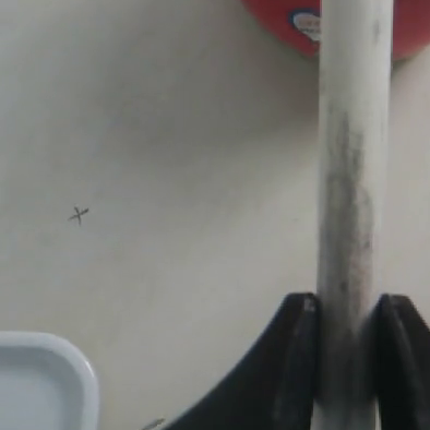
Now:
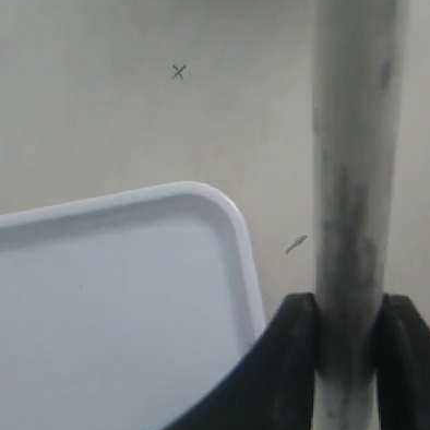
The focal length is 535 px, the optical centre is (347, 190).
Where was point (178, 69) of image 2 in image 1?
[79, 211]
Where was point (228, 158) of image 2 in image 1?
[101, 317]
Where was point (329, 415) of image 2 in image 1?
moved
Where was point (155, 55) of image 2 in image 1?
[58, 192]
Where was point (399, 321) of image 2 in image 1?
on the gripper
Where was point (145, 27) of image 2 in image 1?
[57, 164]
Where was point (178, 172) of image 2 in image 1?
[40, 320]
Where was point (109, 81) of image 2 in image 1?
out of view
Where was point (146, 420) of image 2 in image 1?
out of view
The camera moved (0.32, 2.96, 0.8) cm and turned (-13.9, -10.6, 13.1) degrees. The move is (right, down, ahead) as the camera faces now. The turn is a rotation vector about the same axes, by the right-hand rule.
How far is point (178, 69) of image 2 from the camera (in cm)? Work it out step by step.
In image 1: (79, 211)
Lens distortion: small
Without the rotation = (79, 211) rotated by (13.9, 10.6, -13.1) degrees = (188, 130)
Parallax in y = 130 - 69 = 61 px
Pixels from centre = 130 - 190 = -60 px
Depth = (focal length · move down - pixels from centre · move ahead) / parallax = (535 · 2.96 - (-60) · 0.8) / 61 = (1583.6 - (-48)) / 61 = 1631.6 / 61 = 26.7 cm
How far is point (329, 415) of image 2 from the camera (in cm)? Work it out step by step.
In image 1: it moved, so can't triangulate
Depth by eye ≈ 11.9 cm
